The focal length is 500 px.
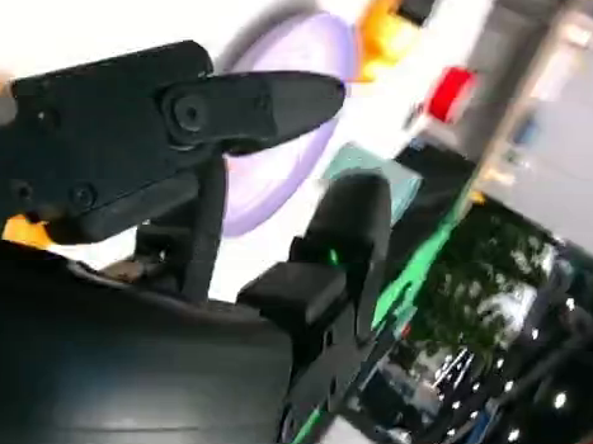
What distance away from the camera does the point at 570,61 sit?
213.5 centimetres

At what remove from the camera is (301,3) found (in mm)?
357

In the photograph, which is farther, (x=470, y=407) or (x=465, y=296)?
(x=470, y=407)

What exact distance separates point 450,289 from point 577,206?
1821 millimetres

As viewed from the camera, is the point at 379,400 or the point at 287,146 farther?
the point at 379,400

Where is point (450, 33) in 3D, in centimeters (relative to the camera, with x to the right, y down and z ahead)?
(22.1, -27.2, 71.2)

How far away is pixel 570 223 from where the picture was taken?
2538 mm

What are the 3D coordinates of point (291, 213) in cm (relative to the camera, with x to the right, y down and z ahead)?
(-0.6, -1.0, 59.5)

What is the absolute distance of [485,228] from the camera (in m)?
3.918

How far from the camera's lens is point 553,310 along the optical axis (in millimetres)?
4556

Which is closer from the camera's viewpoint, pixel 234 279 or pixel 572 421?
pixel 234 279

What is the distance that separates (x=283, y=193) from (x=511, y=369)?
5.117 m

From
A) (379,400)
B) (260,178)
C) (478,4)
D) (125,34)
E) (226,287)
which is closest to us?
(125,34)

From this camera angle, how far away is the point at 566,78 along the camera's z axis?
227.3 centimetres

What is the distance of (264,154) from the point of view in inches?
17.17

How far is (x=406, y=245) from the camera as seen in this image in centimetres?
111.5

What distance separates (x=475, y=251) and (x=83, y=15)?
160.87 inches

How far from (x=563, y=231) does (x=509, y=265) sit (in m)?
1.379

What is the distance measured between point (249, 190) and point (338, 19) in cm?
16.2

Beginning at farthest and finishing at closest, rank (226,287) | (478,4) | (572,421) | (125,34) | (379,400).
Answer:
(572,421) → (379,400) → (478,4) → (226,287) → (125,34)

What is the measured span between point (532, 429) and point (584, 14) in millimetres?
4188

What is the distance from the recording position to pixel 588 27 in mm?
2166

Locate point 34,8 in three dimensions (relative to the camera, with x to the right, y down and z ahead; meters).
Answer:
(-0.104, -0.086, 0.198)
